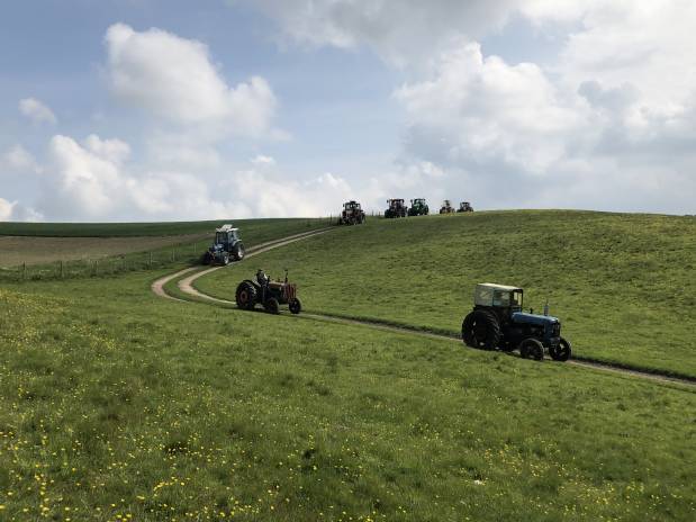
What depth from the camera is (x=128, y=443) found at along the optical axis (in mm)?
10625

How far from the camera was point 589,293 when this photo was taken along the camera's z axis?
121 ft

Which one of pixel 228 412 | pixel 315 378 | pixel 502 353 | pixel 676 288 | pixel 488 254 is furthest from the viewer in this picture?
pixel 488 254

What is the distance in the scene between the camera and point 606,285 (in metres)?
38.2

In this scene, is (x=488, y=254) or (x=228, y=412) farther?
(x=488, y=254)

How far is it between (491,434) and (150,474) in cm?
857

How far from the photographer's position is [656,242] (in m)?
47.2

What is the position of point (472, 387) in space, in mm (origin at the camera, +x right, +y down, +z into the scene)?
(4237, 4294, 17344)

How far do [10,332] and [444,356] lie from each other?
51.0 feet

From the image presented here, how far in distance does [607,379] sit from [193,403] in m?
15.4

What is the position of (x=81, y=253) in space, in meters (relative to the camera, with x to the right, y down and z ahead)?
(-38.27, -1.05, 73.38)

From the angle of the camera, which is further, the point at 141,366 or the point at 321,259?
the point at 321,259

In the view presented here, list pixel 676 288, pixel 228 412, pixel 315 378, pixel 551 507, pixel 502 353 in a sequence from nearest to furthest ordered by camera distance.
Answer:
pixel 551 507
pixel 228 412
pixel 315 378
pixel 502 353
pixel 676 288

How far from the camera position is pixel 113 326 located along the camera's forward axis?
19.1 meters

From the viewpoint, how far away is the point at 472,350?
2242 cm

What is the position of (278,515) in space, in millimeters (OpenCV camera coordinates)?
(-1245, 4549, 9125)

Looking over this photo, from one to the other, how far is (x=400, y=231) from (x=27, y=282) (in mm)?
41925

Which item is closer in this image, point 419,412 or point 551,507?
point 551,507

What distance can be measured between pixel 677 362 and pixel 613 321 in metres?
8.01

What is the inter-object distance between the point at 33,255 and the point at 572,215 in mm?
73599

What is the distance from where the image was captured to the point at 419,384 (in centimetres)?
1698

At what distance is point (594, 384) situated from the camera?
1886 centimetres

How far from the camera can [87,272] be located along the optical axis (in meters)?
50.0
